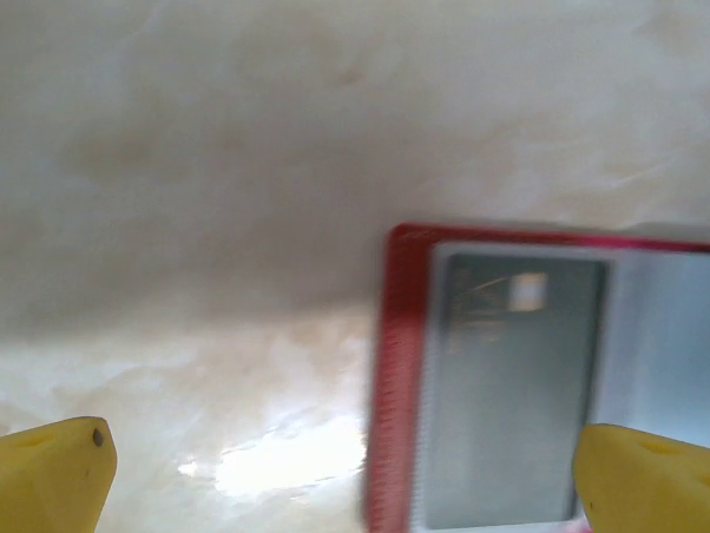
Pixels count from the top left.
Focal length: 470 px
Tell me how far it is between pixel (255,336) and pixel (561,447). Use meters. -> 0.102 m
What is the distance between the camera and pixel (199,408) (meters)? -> 0.138 m
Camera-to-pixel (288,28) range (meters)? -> 0.129 m
